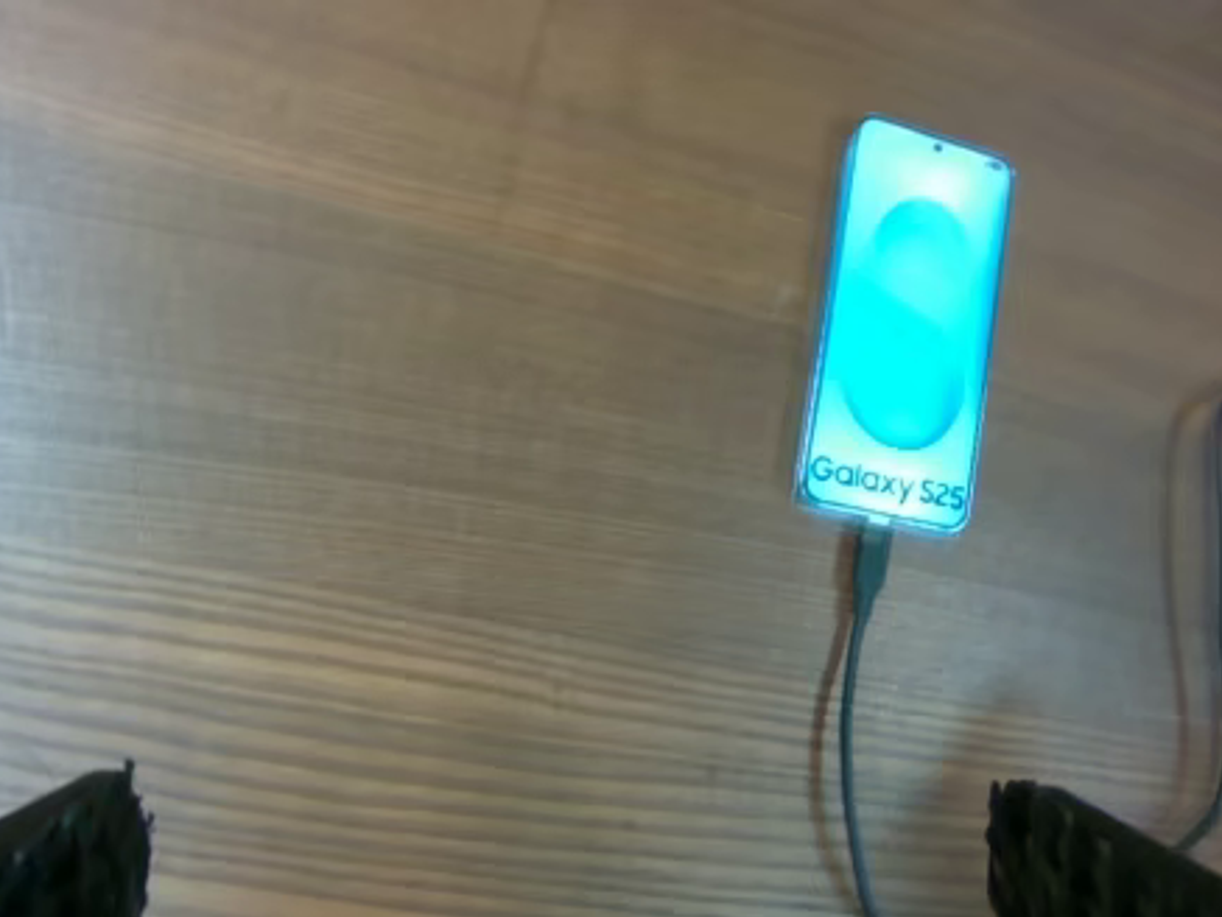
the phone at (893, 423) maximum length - 14.7 cm
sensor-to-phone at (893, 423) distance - 33.0 cm
